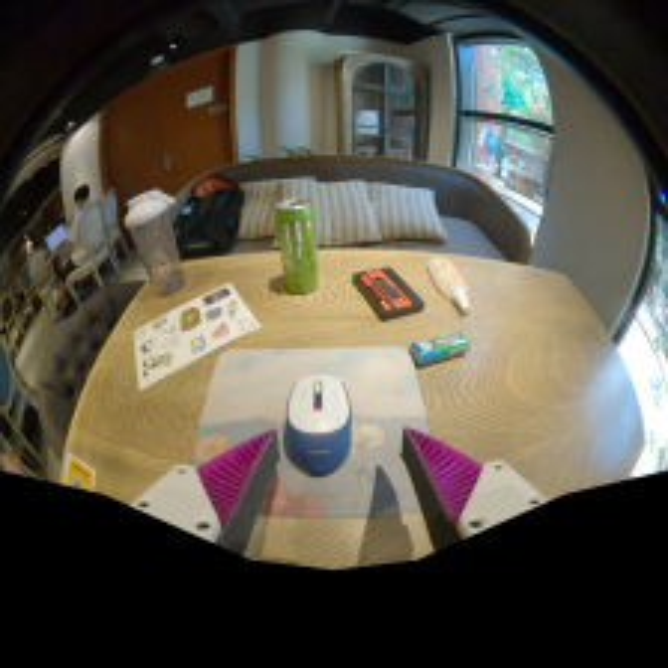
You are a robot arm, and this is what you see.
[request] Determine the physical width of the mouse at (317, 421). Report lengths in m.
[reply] 0.059 m
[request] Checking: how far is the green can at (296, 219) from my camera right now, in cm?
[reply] 34.6 cm
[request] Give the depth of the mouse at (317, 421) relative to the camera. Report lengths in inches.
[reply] 9.2 in
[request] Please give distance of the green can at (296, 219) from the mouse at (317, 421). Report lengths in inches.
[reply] 10.7 in
